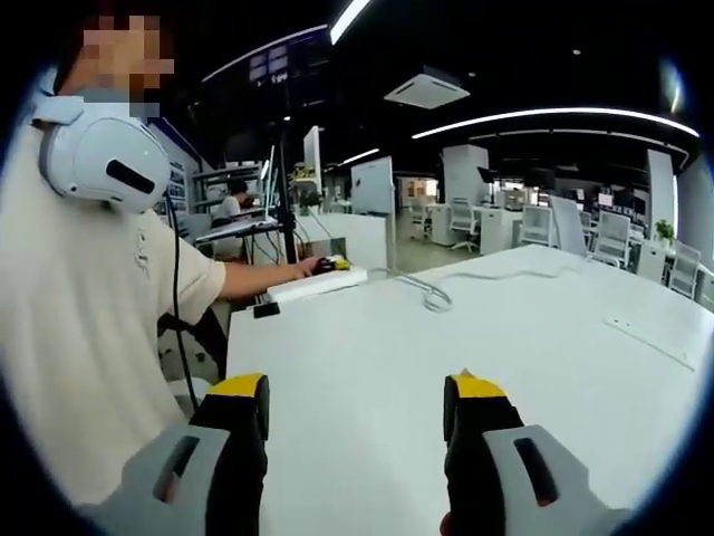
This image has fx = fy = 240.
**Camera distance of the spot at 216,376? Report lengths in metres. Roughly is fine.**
1.19

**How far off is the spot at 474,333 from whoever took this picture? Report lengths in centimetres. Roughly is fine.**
31

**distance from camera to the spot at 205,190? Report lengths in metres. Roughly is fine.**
4.32

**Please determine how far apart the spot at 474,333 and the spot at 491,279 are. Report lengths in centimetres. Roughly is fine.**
25

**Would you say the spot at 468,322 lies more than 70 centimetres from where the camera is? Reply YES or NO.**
NO

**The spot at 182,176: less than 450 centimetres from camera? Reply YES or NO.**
YES

